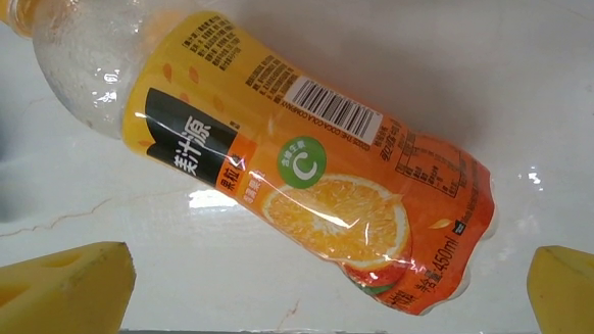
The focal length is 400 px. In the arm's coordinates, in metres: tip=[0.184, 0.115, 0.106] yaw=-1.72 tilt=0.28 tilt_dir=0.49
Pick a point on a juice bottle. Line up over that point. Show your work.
Juice bottle: at (296, 172)
Spot straight below the gripper: (348, 200)
Error right in the image ~ -0.017 m
Error up in the image ~ 0.008 m
Image right, in the arm's axes = (cos(yaw), sin(yaw)) = (cos(-1.72), sin(-1.72)) = (-0.149, -0.989)
Image up, in the arm's axes = (-sin(yaw), cos(yaw)) = (0.989, -0.149)
Move = error right * image right + error up * image up = -0.017 * (-0.149, -0.989) + 0.008 * (0.989, -0.149) = (0.010, 0.016) m
Target = tip + move = (0.184, 0.115) + (0.010, 0.016) = (0.194, 0.131) m
Distance to move = sqrt(0.010**2 + 0.016**2) = 0.019 m
Lined up to begin with (within 0.02 m)? 0.019 < 0.02, so yes
